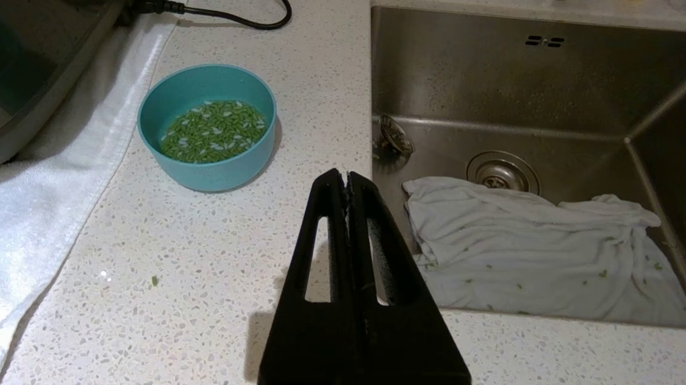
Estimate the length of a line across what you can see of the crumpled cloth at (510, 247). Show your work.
True size ≈ 36.7 cm
Endpoints: (415, 239), (668, 261)
Apparent size = sqrt((668 - 415)^2 + (261 - 239)^2) = 254 px
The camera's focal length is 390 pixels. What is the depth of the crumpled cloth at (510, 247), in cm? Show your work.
Depth = focal length * true size / apparent size = 390 * 36.7 / 254 = 56.4 cm
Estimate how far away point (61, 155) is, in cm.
36.4
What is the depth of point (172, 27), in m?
0.441
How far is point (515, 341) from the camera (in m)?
0.291
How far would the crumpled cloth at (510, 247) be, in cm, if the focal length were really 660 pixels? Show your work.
Depth = focal length * true size / apparent size = 660 * 36.7 / 254 = 95.4 cm
